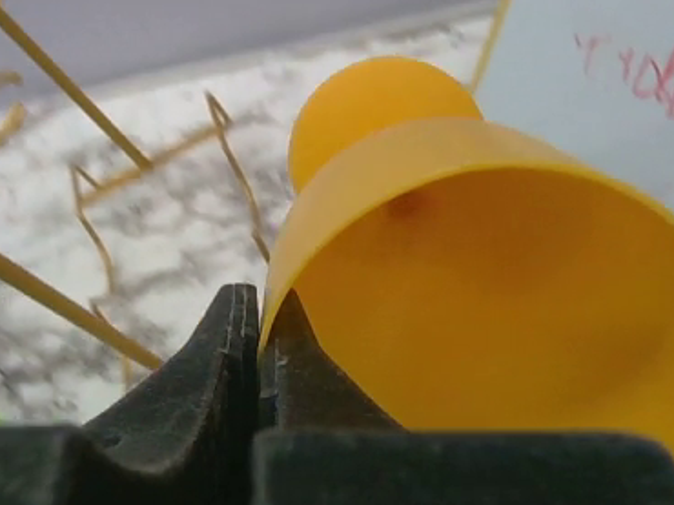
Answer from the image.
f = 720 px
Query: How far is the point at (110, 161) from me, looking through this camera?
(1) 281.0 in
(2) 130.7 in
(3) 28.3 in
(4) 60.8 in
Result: (3)
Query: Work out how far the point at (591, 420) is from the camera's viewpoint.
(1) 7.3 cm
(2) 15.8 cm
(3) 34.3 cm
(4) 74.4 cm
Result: (2)
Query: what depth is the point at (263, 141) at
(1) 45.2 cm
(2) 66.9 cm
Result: (2)
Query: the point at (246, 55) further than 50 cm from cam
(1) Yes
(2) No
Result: (1)
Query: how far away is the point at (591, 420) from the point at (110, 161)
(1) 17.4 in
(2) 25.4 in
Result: (2)
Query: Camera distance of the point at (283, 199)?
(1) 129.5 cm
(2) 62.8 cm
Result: (2)
